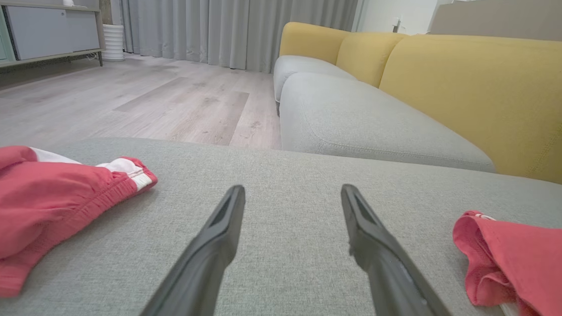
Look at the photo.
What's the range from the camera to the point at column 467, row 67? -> About 0.88 metres.
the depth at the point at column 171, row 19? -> About 3.27 metres.
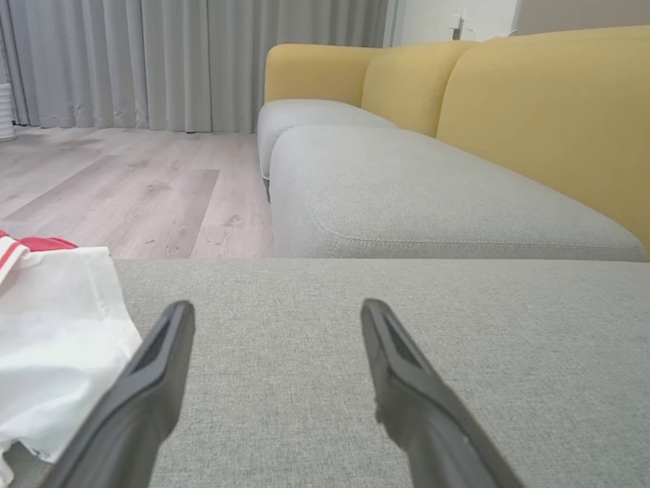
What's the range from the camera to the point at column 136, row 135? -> About 3.21 metres.
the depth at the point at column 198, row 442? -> About 0.20 metres.
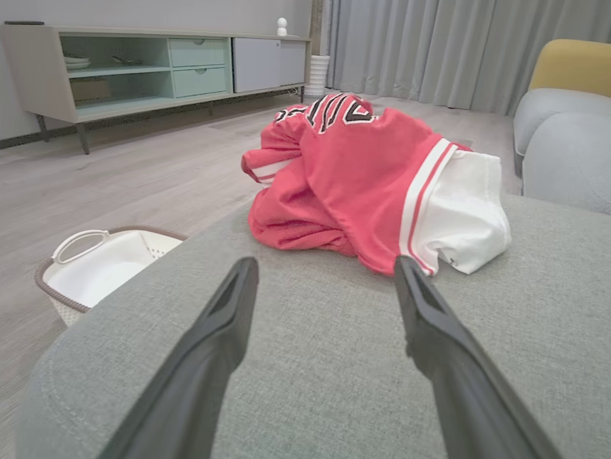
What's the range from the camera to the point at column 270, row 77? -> About 2.53 metres.
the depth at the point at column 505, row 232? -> About 0.28 metres.
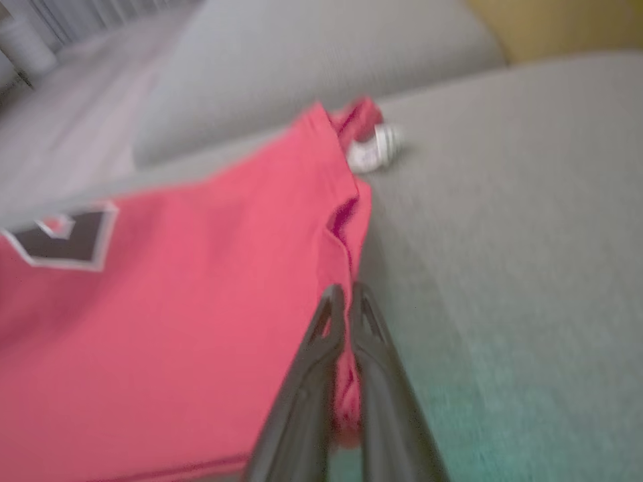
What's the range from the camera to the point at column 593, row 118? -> About 0.22 metres.
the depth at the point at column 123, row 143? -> About 1.35 metres.
